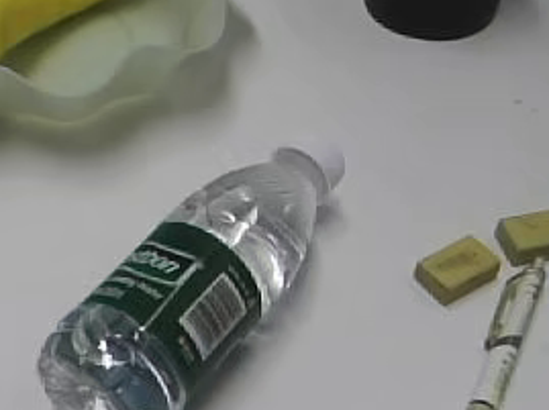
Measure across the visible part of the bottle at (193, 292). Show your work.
Real size ~ 6.1 cm
Endpoints: (136, 248), (252, 337)
Apparent size = sqrt((252 - 136)**2 + (337 - 248)**2) = 146 px
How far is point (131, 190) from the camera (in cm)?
49.6
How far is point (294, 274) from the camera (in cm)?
42.9
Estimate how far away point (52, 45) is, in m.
0.568
